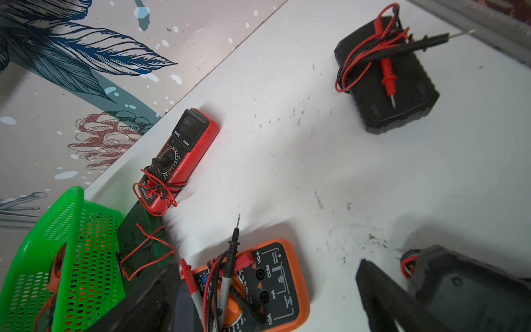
For the fingers to point straight at the orange multimeter located at (270, 282), how much horizontal and vertical travel is needed in mm? Use signs: + is right and down.
Answer: (+2, +95)
The red multimeter located at (166, 174) - right of the hand or not?
Answer: no
Figure out whether the green basket located at (78, 223) lies left or right of the hand.
Answer: left
How far ahead along the tool axis is the red multimeter located at (166, 174) from the TCP in mm?
Answer: 225
